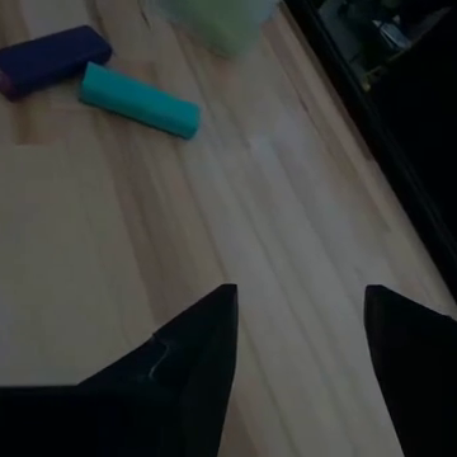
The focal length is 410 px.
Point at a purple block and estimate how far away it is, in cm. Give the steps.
Pixel: (28, 65)
Edges: (39, 38), (54, 82)
Apparent size = √((54 − 39)² + (82 − 38)²) = 46 px
Physical size ≈ 2.8 cm
Depth = focal length × physical size ÷ apparent size = 410 × 2.8 ÷ 46 = 25.0 cm
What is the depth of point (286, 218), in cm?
30.1
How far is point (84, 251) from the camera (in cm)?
20.9
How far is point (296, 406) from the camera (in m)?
0.23
